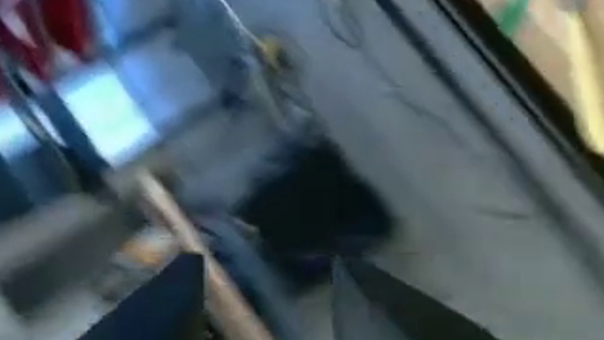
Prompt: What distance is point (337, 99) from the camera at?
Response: Approximately 2.402 meters

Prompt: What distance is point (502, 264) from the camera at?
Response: Approximately 2.101 meters

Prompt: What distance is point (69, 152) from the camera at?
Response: Approximately 2.688 meters

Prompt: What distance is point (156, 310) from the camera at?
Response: Approximately 0.076 meters

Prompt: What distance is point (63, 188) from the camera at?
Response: Approximately 2.616 meters

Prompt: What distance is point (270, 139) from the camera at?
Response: Approximately 2.880 meters

